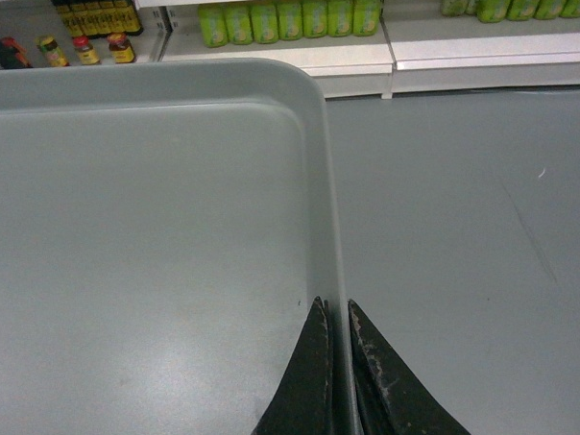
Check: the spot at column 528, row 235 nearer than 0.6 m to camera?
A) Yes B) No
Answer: B
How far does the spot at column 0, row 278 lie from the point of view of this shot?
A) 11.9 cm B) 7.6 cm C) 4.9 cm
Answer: A
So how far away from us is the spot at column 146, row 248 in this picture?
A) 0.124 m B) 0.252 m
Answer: A
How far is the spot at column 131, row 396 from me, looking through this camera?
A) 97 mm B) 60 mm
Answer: A
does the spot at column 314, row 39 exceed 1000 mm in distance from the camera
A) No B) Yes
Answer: B
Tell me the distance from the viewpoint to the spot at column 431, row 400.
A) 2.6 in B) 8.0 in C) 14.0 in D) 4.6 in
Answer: A
